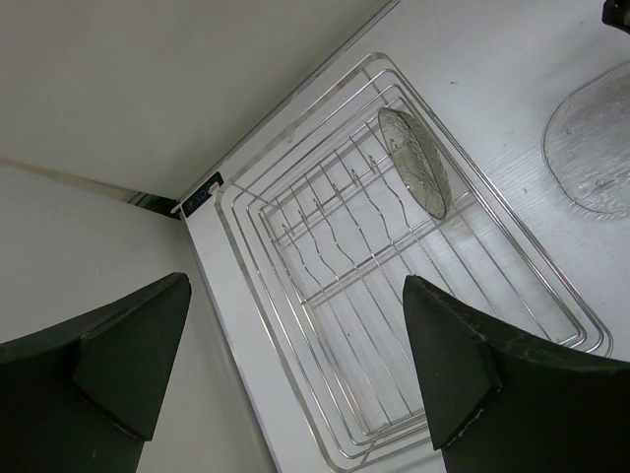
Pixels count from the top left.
Which of the two, the spot at pixel (x=429, y=387) or the spot at pixel (x=395, y=95), is further from the camera?
=> The spot at pixel (x=395, y=95).
depth of the spot at pixel (x=192, y=201)
Give it in centimetres.
=> 74.6 cm.
How far away does the spot at pixel (x=233, y=72) sit from the point where this was shot (centimetres)?
=> 58.3 cm.
What's the z-distance of the spot at pixel (x=238, y=36) from the camera (centimetres)?
=> 53.6 cm.
Estimate how far from the lens the spot at pixel (x=202, y=64) is. Give it in centimetres.
=> 54.6 cm.
What is the depth value of the spot at pixel (x=584, y=341) (centimetres)?
=> 40.8 cm.
What is the Euclidean distance between the spot at pixel (x=202, y=64) and the spot at pixel (x=395, y=95) (centimetres)?
=> 28.1 cm.
